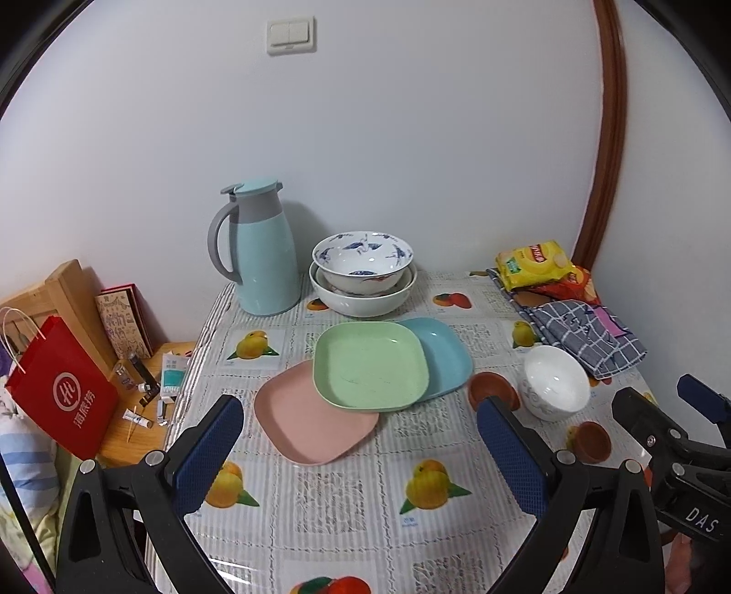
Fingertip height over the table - 8.6 inches.
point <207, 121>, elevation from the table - 14.3 inches.
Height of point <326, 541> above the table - 0.0 inches.
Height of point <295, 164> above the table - 9.6 inches.
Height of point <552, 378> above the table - 0.9 inches.
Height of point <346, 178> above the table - 8.2 inches.
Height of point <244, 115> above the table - 14.1 inches.
